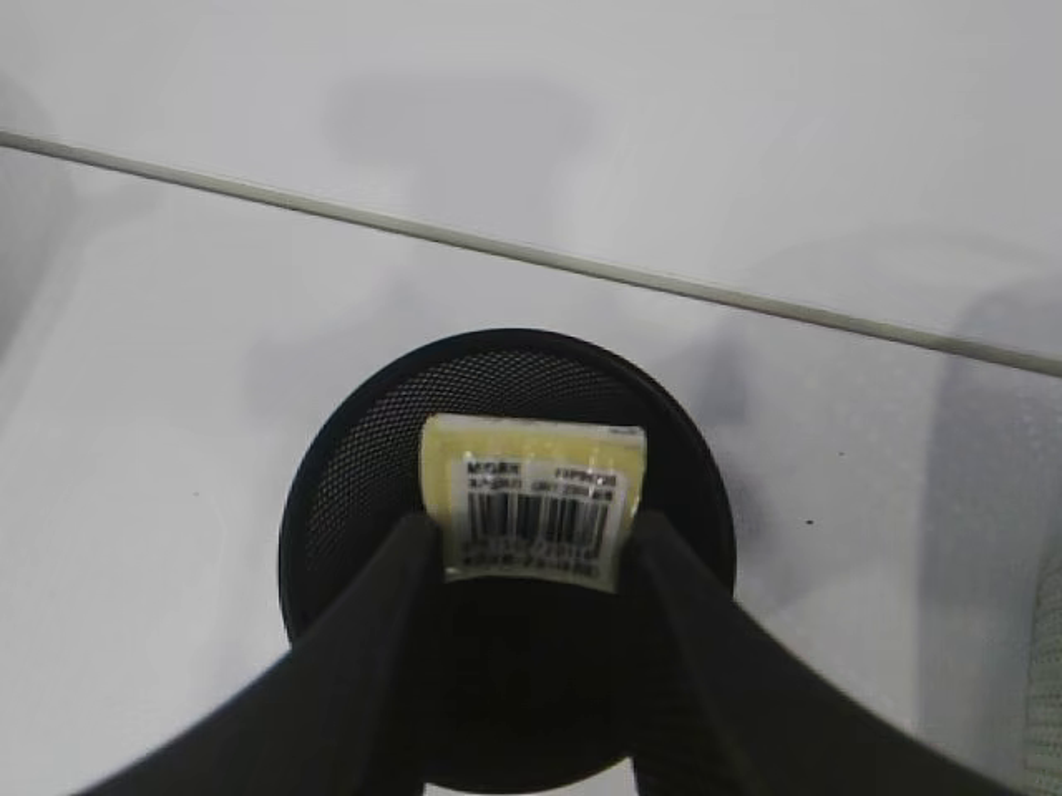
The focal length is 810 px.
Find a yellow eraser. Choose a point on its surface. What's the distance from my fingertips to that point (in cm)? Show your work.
Where the fingertips would meet: pixel (526, 537), depth ≈ 12.1 cm
Yellow eraser: pixel (531, 488), depth ≈ 11.1 cm
Forward = object depth - fingertip depth = 11.1 - 12.1 = -1.0 cm
Right of the fingertips ≈ 0.1 cm
Down from the fingertips ≈ -0.9 cm
Straight-line distance = √(forward² + right² + down²) = √((-1.0)² + 0.1² + (-0.9)²) = 1.3 cm
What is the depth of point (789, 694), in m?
0.07
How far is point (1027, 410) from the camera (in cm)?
25.1
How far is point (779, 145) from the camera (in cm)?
28.3
